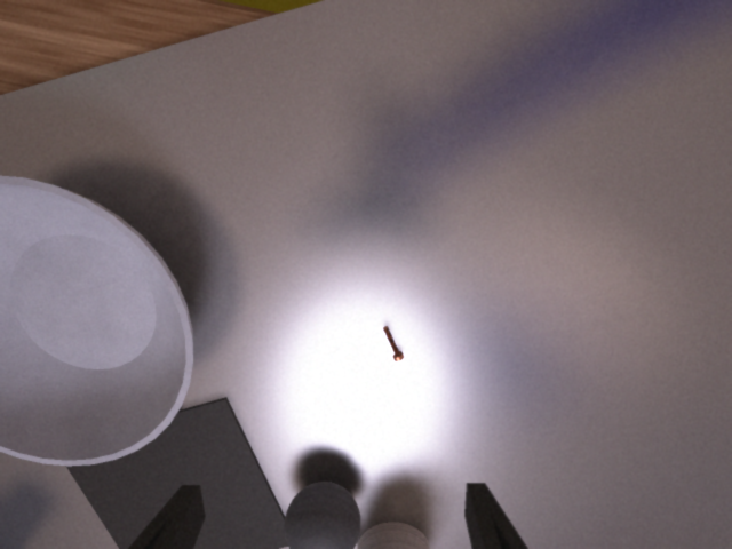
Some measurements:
Q: Compute the depth of the ball near (323, 518) in camera coordinates.
1: 22.8 cm 2: 45.7 cm 3: 32.3 cm 4: 16.1 cm
A: 1
Q: Can you measure the spot at (136, 207) to the bolt near (397, 353)?
1: 9.2 cm 2: 14.0 cm
A: 2
Q: Tell me how far into the scene the spot at (40, 438) sits, measured from the camera.
1: 75.0 cm 2: 40.6 cm 3: 22.0 cm
A: 3
Q: What's the camera depth reading for the bolt near (397, 353)?
1: 42.0 cm 2: 22.9 cm 3: 141.3 cm 4: 77.0 cm
A: 2
Q: Ranking the spot at (477, 204) and the spot at (337, 427) by distance from the camera, which comes out farther?
1: the spot at (477, 204) 2: the spot at (337, 427)
A: 2
Q: How far does the tile near (189, 458) lie from the point of view of this shot?
1: 14.6 cm 2: 25.5 cm 3: 4.8 cm 4: 8.4 cm
A: 2
